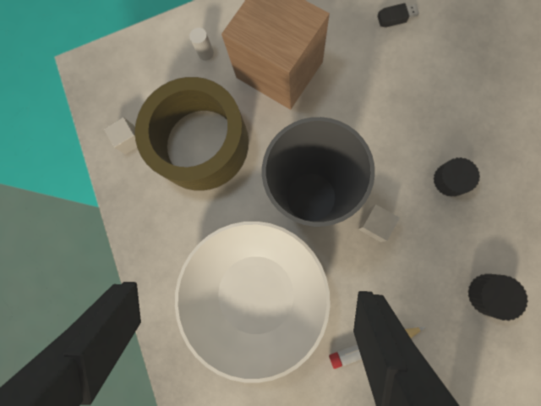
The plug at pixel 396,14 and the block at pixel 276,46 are 15.9 cm apart.
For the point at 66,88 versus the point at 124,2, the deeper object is the point at 124,2.
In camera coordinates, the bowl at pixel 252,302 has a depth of 33.1 cm.
